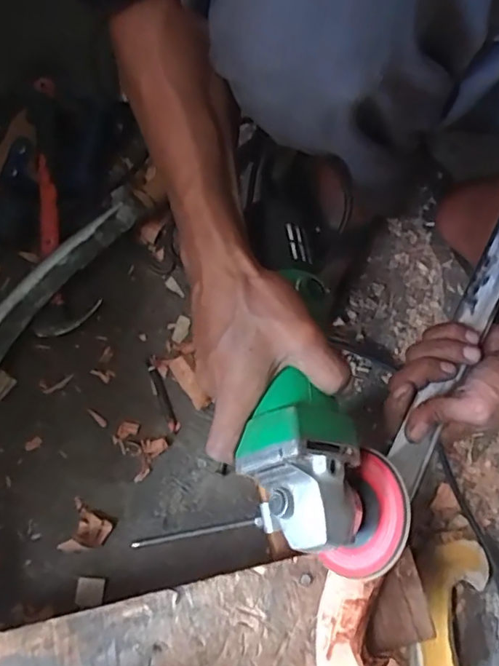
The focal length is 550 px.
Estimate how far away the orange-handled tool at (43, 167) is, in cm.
57.5
